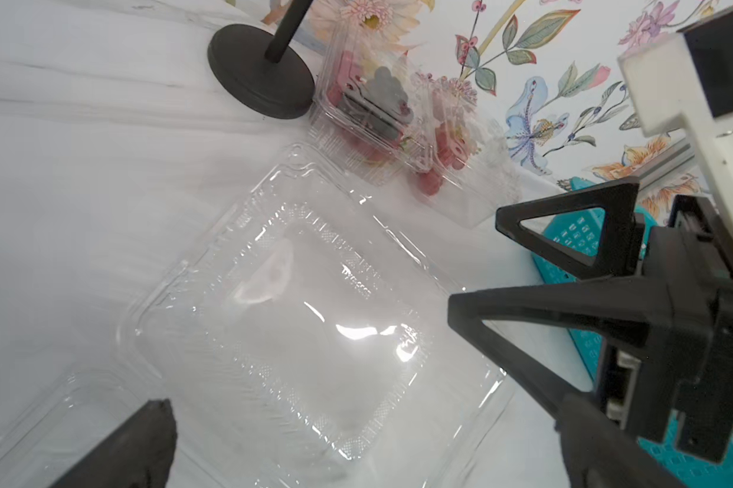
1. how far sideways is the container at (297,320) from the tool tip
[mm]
left by 50
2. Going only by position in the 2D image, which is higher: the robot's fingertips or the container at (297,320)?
the container at (297,320)
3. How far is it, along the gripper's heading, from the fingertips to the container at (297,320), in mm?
150
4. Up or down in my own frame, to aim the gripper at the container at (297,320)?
down
